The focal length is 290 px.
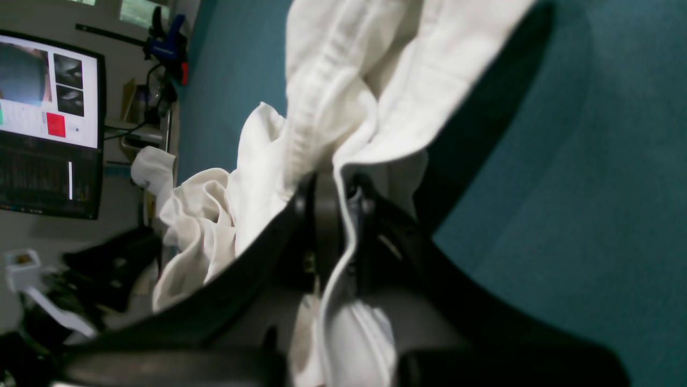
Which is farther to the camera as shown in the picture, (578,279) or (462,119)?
(462,119)

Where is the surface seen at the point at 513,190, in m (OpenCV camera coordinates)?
(0.056, -0.001, 0.098)

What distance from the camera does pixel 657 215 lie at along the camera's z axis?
0.228 feet

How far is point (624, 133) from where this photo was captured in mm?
76

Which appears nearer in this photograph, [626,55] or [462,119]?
[626,55]

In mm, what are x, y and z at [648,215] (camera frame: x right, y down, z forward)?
(74, 5, 71)

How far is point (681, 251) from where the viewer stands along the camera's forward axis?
2.61 inches

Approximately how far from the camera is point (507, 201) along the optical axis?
99 mm

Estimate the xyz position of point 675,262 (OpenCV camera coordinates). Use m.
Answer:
(0.077, 0.016, 0.067)

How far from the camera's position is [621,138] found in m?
0.08

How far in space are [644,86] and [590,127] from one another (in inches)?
0.56

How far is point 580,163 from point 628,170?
0.42 inches

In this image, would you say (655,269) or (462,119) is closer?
(655,269)

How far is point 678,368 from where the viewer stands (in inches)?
2.62

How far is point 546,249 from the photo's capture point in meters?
0.09

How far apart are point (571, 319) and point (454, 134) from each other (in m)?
0.07

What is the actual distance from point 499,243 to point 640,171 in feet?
0.14

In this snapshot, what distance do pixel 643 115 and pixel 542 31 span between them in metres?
0.04

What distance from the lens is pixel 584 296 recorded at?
81 millimetres

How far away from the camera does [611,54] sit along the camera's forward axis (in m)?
0.08
